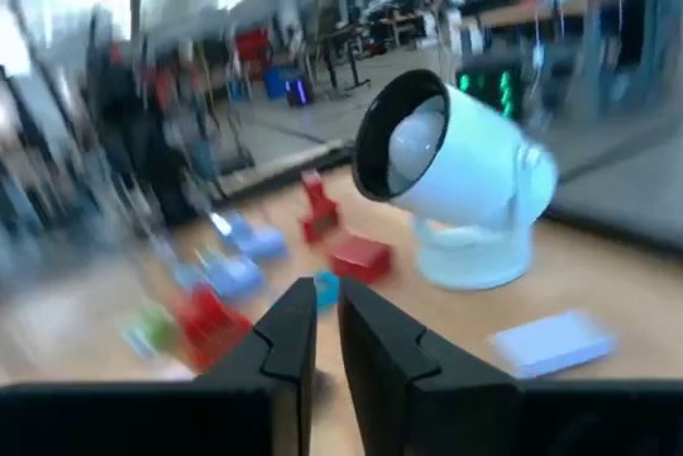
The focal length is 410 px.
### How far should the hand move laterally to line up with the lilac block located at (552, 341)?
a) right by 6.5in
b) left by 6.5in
a

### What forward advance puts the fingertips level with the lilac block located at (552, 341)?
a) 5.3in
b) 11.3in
a

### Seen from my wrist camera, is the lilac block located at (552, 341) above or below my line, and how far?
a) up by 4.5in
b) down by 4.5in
b

